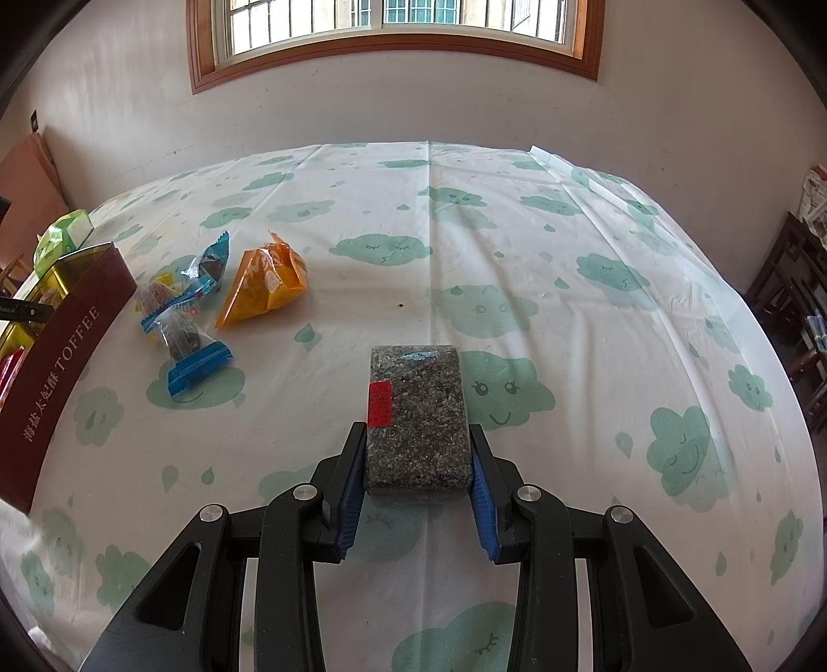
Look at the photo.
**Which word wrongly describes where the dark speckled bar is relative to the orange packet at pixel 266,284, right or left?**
left

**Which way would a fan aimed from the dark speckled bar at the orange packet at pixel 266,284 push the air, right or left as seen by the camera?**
left

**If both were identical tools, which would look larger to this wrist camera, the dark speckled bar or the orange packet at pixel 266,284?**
the dark speckled bar

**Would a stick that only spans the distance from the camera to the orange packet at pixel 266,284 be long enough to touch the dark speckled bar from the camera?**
yes

